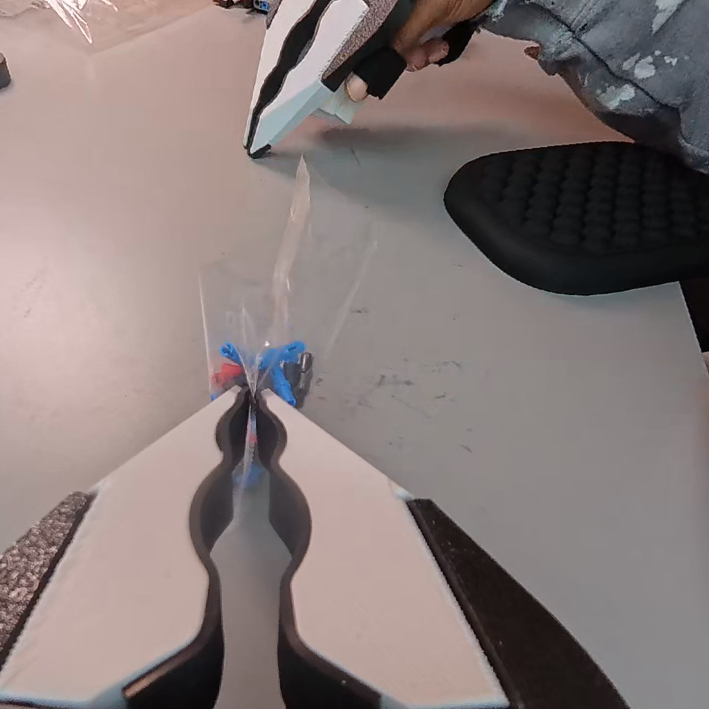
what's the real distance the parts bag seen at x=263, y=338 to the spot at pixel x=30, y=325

13.5 cm

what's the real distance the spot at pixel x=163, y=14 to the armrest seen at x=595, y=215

41.9 cm

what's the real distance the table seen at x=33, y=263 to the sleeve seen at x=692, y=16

38.2 cm

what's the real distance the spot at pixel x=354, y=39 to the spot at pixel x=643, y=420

25.0 cm

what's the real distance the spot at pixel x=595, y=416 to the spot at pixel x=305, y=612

23.4 cm

